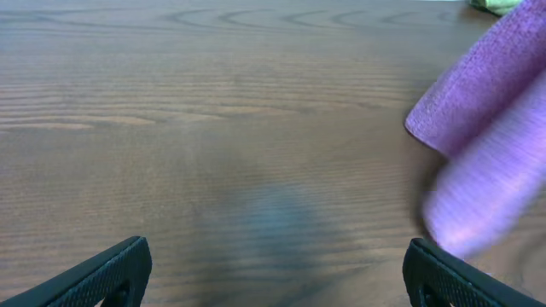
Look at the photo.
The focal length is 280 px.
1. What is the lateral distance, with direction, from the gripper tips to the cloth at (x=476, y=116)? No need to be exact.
right 20 cm
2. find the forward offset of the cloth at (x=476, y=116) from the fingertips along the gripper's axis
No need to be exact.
~19 cm
